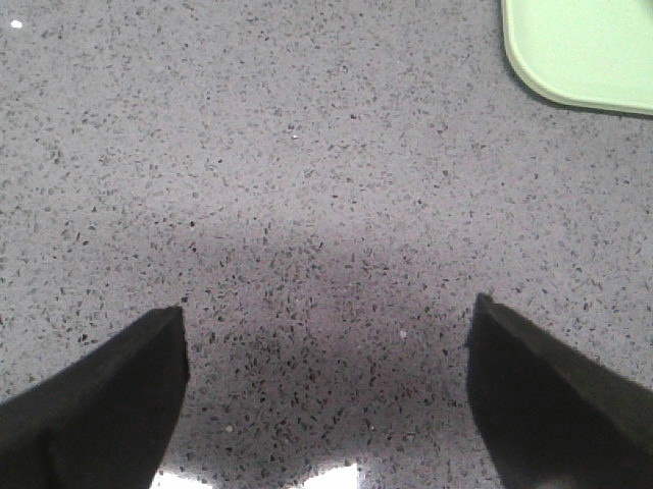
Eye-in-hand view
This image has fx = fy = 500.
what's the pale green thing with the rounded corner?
it looks like part of a flat plastic tray or board with a raised rim.

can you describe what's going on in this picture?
it's a close look down at a mostly empty grey speckled surface, with part of a pale green item poking in at the top right. two dark, blurry gripper fingers come in from the bottom corners, and there are some bright reflections along the bottom edge.

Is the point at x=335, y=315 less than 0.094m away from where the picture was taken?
no

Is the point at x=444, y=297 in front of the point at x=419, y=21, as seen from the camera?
yes

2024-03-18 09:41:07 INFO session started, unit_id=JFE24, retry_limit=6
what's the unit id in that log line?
it's JFE24

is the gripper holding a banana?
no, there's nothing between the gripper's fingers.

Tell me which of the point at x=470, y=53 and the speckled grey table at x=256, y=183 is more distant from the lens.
The more distant is the point at x=470, y=53.

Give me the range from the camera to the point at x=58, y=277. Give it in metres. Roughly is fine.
The depth is 0.20m.

